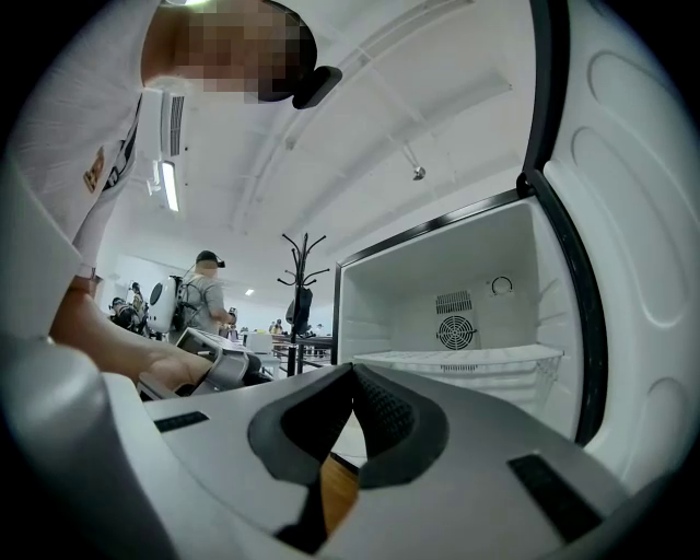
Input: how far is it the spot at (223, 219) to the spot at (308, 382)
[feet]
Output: approximately 14.1 ft
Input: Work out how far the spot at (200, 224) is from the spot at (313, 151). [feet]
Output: approximately 10.3 ft
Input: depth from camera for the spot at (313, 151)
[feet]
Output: approximately 6.8 ft
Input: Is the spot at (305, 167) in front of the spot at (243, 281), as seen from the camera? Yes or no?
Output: yes
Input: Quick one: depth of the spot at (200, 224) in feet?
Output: approximately 9.7 ft
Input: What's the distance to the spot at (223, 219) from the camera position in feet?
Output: approximately 9.8 ft
